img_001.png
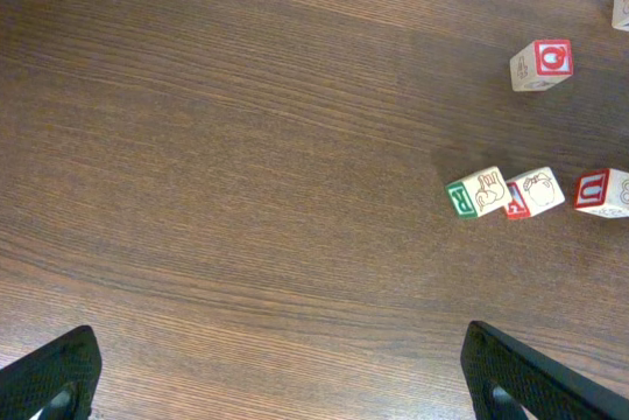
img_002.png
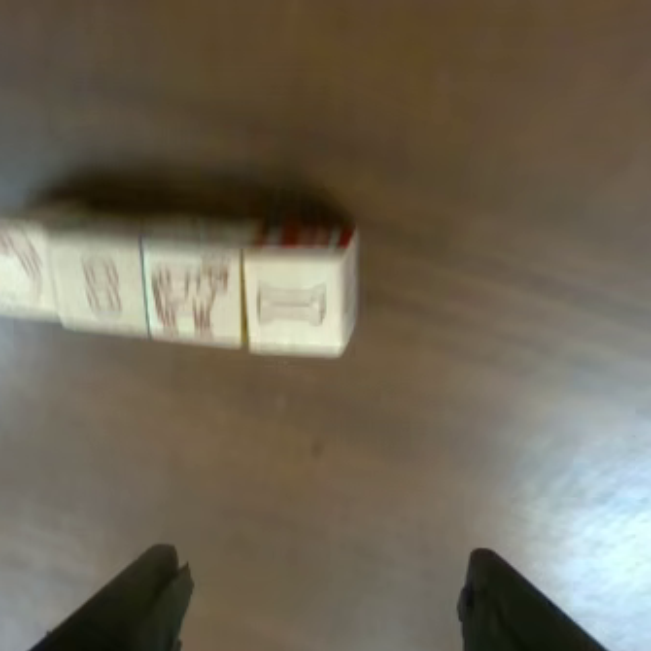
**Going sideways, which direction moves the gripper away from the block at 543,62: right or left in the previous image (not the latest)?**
left

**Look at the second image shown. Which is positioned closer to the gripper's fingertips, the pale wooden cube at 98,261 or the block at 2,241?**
pale wooden cube

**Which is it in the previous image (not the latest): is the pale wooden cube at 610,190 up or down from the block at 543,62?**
down

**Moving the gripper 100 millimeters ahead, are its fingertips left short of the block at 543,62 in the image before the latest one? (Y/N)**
Y

